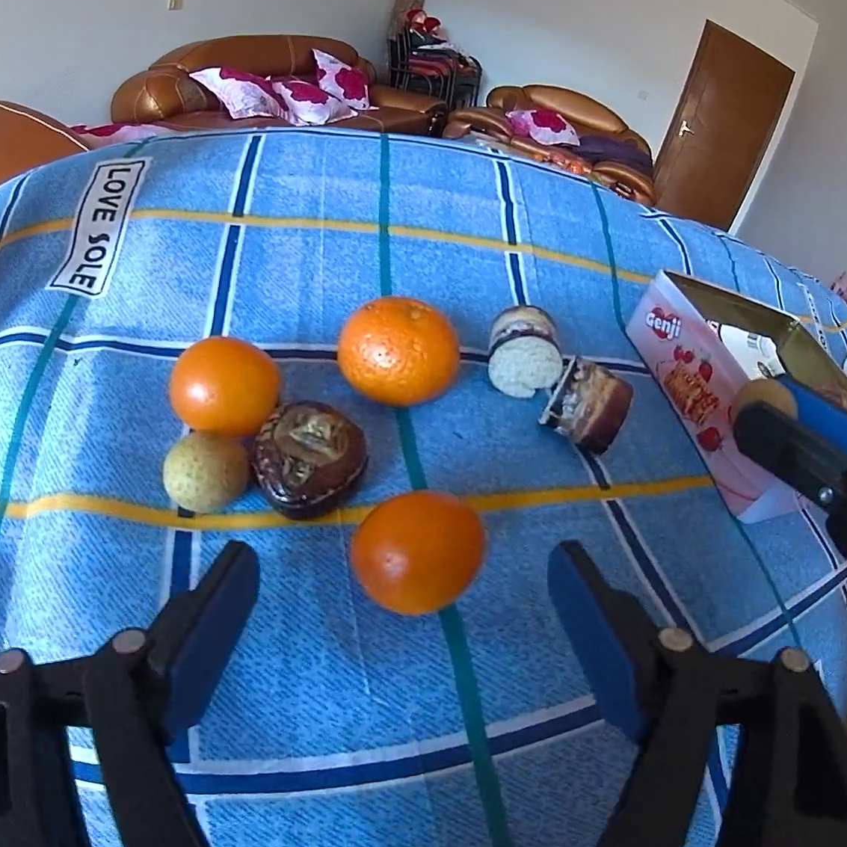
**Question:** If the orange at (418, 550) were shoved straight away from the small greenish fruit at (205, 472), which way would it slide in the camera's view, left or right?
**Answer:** Right.

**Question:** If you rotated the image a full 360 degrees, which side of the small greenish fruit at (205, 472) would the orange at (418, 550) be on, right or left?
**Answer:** Right.

